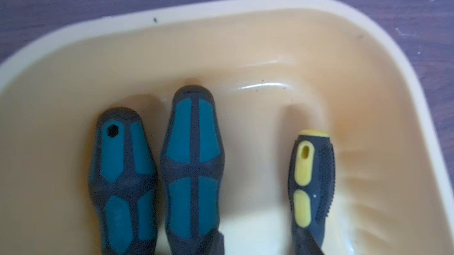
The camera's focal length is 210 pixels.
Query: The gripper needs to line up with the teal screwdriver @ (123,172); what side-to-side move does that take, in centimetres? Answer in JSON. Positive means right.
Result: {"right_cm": -6.2}
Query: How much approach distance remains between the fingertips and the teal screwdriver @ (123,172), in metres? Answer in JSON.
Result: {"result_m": 0.015}
